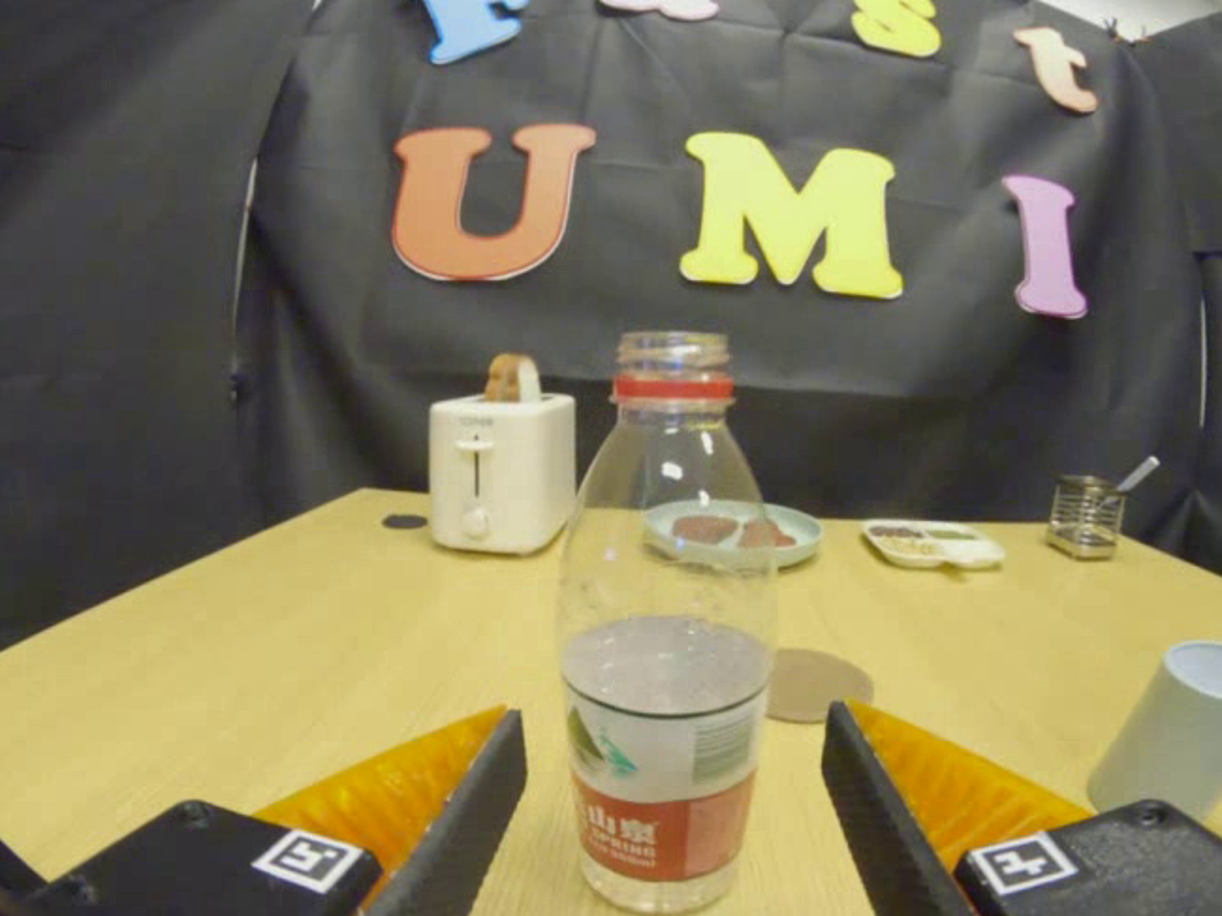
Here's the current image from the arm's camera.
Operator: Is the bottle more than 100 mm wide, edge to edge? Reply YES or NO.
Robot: NO
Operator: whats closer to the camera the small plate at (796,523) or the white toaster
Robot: The white toaster
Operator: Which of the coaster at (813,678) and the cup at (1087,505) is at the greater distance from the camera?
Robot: The cup
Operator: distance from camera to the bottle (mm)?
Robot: About 150 mm
